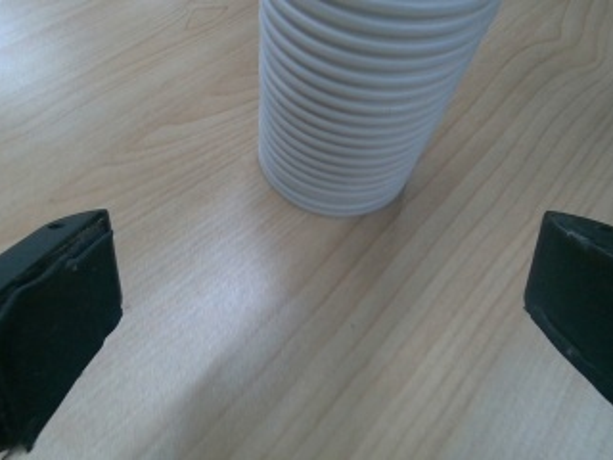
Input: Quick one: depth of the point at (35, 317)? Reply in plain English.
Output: The point at (35, 317) sits about 6.4 centimetres away.
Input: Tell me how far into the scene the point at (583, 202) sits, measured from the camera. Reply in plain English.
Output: Close to 20.1 centimetres.
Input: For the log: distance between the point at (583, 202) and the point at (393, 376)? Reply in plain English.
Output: It comes to 13.1 centimetres.
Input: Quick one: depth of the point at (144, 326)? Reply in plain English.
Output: 15.2 centimetres from the camera.
